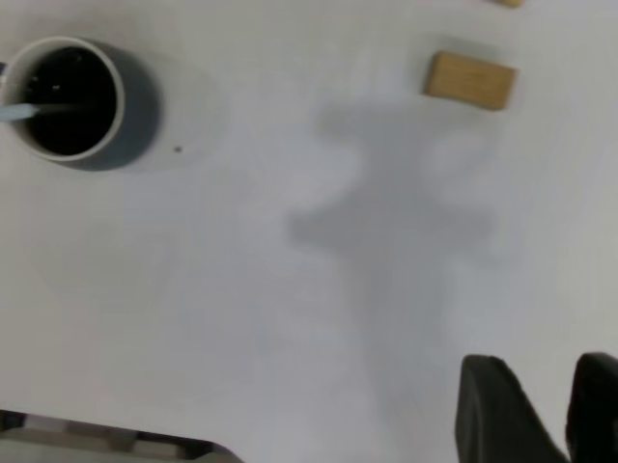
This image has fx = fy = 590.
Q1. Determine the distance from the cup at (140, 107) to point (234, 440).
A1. 288 mm

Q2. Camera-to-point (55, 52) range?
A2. 410 mm

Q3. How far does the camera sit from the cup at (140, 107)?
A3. 419 mm

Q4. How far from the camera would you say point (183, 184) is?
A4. 480 mm

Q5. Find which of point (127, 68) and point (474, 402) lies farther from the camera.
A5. Point (127, 68)

